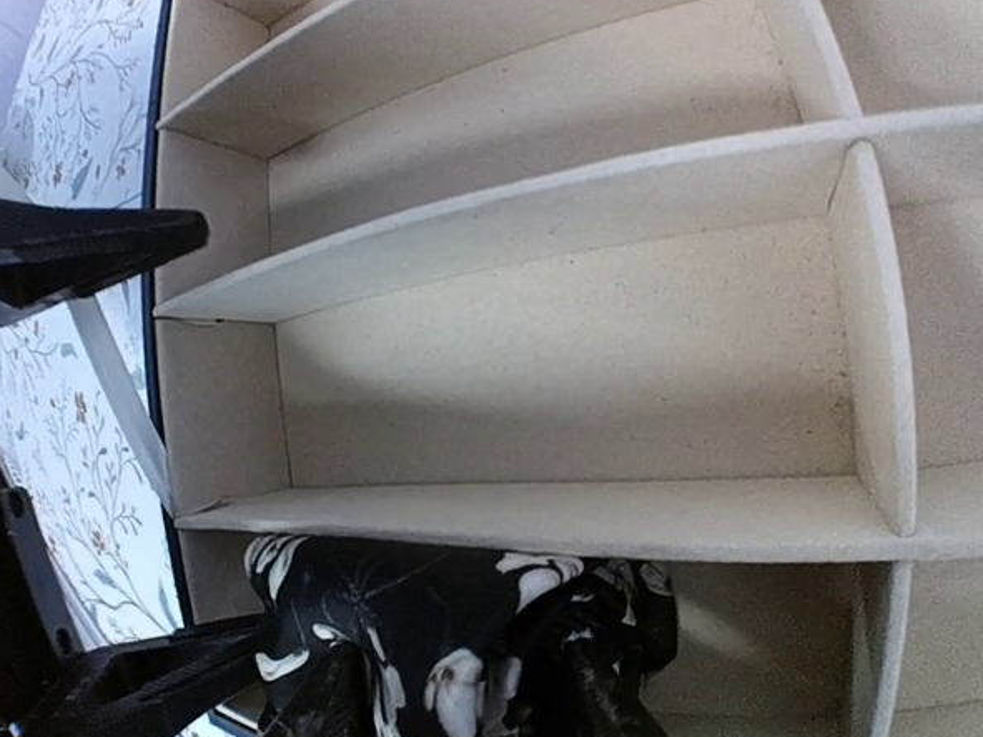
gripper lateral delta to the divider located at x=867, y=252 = right: 6.0 centimetres
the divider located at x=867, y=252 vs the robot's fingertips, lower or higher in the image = higher
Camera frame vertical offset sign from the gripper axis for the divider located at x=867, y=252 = up
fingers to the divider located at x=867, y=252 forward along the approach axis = 0.6 centimetres
